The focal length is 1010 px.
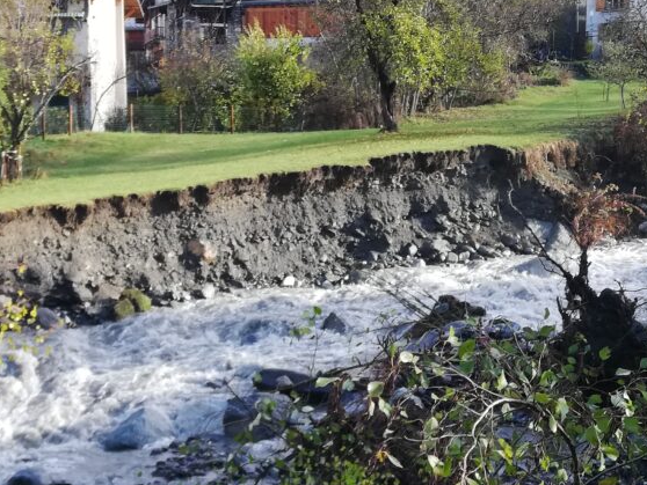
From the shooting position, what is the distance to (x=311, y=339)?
13.3 meters

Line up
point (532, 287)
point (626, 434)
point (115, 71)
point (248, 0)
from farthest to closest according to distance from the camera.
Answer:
point (248, 0) → point (115, 71) → point (532, 287) → point (626, 434)

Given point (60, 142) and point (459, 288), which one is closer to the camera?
point (459, 288)

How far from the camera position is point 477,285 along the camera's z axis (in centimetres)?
1613

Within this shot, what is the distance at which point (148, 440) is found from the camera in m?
10.0

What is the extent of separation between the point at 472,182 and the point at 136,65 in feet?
107

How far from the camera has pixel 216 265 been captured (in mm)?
16504

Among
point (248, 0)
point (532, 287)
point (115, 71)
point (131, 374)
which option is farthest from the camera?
point (248, 0)

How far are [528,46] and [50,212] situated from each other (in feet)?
103

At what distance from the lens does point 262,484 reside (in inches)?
324

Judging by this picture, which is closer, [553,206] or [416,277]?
[416,277]

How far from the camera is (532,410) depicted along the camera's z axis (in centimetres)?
436

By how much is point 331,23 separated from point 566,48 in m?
19.1

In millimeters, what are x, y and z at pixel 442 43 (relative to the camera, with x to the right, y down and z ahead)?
(2851, -4815, 24454)

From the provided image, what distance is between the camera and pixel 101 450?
9.88 meters

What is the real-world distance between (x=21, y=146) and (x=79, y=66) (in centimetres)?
263

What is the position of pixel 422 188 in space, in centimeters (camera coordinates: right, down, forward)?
(190, -105, 1956)

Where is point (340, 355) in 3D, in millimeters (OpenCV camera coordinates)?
(195, 1365, 12134)

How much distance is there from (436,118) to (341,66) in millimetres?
3839

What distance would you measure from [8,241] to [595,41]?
34.0 metres

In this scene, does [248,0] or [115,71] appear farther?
[248,0]

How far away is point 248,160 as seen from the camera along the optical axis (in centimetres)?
2106

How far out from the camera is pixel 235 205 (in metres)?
17.5
